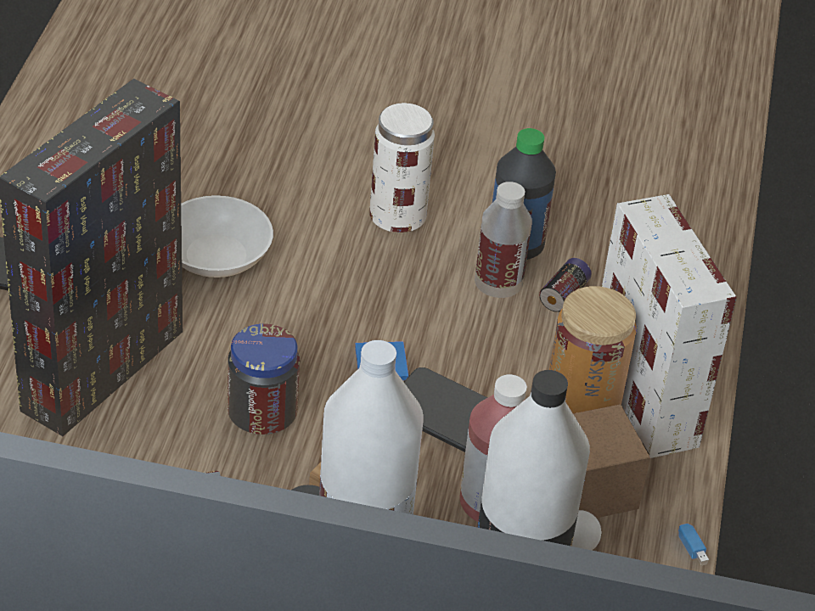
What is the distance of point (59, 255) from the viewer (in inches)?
74.04

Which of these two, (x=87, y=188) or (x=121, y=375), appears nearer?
(x=87, y=188)

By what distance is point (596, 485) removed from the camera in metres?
1.97

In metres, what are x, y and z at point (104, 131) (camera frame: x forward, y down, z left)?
(1.901, -0.165, 0.287)

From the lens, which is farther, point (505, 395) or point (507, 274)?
point (507, 274)

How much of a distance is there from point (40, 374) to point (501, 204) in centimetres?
52.6

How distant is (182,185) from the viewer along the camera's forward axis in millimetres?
2337

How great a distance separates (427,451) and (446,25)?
74.9cm

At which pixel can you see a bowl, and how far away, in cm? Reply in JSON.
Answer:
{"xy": [222, 236], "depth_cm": 227.1}

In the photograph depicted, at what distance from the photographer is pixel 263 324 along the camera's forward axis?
80.17 inches

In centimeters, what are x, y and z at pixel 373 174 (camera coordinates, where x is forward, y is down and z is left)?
(226.8, -14.8, 3.9)

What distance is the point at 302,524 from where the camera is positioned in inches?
48.52

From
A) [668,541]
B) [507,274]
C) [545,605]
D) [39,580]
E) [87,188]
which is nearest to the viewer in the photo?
[545,605]

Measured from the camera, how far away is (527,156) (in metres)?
2.20

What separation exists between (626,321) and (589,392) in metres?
0.09

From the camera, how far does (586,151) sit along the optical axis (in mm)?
2434

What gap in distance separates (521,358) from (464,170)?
1.043 ft

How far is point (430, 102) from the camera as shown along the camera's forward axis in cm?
248.4
